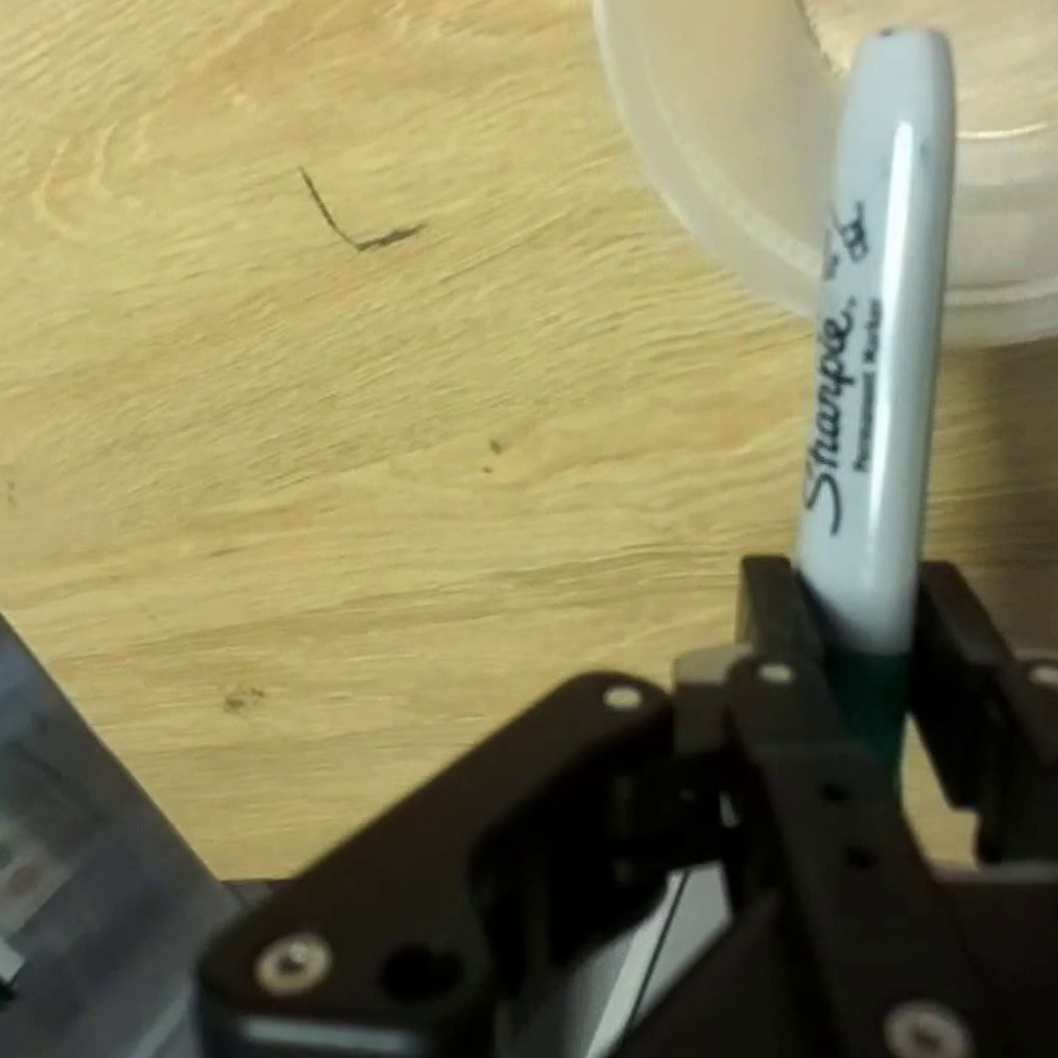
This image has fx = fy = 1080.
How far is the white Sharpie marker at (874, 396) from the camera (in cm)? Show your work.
Actual size: about 1.6 cm
Opposite edges: (816, 391), (933, 402)
Apparent size = sqrt((933 - 816)^2 + (402 - 391)^2) = 118 px
Depth = focal length * actual size / apparent size = 1080 * 1.6 / 118 = 14.6 cm
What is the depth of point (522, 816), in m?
0.10
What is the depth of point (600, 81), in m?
0.27
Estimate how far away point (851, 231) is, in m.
0.14
